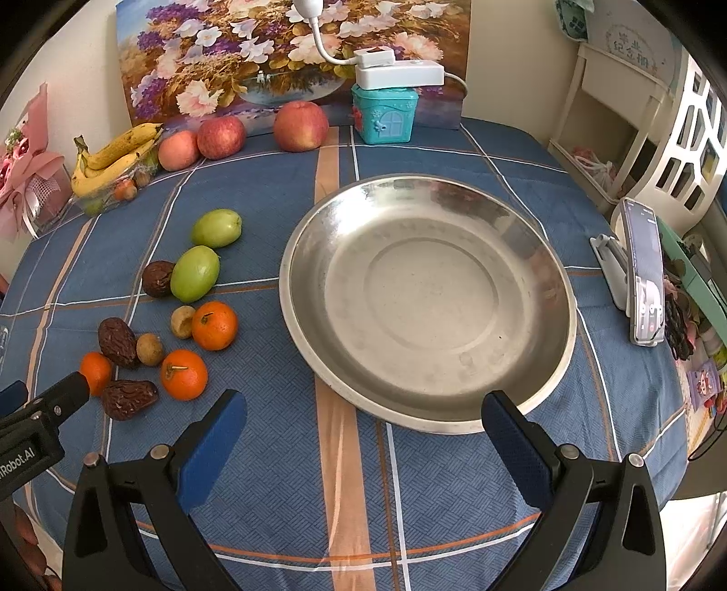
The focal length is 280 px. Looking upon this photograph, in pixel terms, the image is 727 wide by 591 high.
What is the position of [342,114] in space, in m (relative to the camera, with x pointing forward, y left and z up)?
(0.361, 0.032, 0.313)

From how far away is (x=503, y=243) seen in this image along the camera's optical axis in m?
0.24

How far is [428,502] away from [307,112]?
411 mm

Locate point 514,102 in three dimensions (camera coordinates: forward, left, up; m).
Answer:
(0.378, -0.307, 0.422)

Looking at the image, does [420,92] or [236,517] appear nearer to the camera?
[236,517]

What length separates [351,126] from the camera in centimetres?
37.6

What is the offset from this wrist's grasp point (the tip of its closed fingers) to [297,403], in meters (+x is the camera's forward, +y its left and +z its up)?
(0.044, 0.044, -0.024)

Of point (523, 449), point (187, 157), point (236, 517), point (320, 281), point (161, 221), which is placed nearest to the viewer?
point (523, 449)

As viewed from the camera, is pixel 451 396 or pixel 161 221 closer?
pixel 451 396

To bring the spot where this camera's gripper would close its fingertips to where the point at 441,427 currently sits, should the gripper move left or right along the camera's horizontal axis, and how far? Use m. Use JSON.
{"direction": "right", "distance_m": 0.041}

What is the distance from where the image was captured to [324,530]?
13.0 cm

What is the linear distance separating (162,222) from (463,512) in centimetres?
40.8

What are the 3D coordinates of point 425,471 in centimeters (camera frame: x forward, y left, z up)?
(15.1, -4.0, -10.0)

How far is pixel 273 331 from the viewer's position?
7.83 inches

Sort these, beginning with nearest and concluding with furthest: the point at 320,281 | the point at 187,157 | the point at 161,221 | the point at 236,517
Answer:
1. the point at 236,517
2. the point at 320,281
3. the point at 161,221
4. the point at 187,157

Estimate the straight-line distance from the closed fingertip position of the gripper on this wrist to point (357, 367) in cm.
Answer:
5.3

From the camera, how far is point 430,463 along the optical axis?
0.504 ft

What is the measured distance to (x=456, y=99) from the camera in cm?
33.9

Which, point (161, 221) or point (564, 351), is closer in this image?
point (564, 351)

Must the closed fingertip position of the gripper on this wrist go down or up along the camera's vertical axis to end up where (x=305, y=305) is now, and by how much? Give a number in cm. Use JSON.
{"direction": "up", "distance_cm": 4.1}

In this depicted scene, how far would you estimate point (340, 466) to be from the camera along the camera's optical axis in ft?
0.50

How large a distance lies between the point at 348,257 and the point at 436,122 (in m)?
0.33

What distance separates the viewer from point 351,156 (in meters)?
0.31

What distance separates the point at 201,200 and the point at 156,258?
0.296ft

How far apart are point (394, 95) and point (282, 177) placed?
0.588ft

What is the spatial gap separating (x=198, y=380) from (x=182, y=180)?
1.018 ft

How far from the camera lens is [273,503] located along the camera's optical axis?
13.8 centimetres
